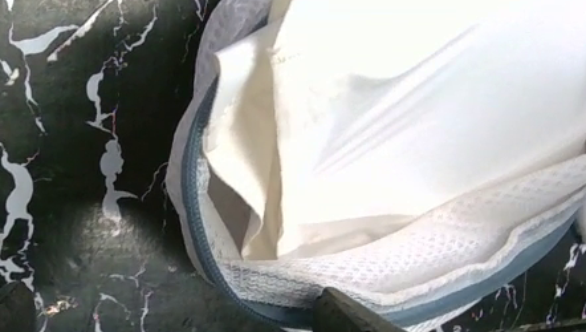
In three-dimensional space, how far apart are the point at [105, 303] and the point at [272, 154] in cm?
10.3
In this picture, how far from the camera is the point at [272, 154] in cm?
14.2
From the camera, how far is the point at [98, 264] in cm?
19.9
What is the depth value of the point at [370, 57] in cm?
14.2
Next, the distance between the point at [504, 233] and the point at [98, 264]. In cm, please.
13.7
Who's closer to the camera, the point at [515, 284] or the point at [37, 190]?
point at [37, 190]
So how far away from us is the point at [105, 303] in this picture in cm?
20.3
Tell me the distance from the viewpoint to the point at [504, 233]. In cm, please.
19.7
